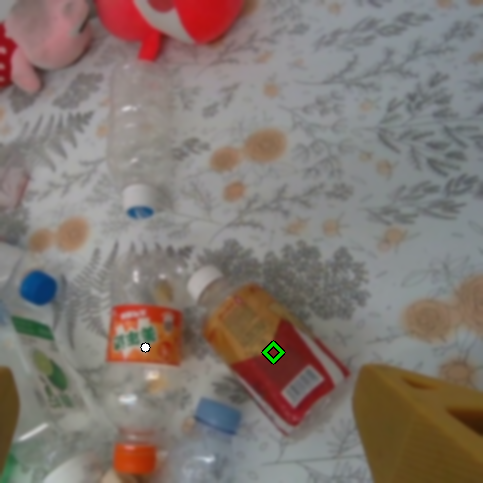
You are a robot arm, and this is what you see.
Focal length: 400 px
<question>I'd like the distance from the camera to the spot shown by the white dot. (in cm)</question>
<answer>28 centimetres</answer>
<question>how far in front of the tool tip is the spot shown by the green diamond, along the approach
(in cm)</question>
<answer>12 centimetres</answer>
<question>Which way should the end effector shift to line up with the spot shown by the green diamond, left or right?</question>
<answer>right</answer>
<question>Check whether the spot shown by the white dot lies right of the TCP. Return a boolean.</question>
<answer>false</answer>
